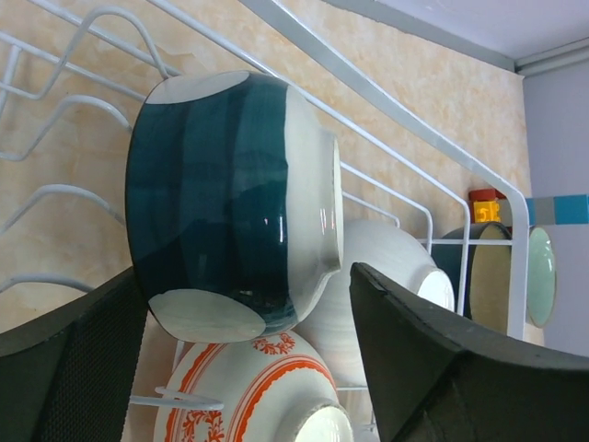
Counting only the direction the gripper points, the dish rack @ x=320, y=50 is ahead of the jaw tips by 0.073 m.
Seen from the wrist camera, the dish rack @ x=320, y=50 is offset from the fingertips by 0.028 m right.
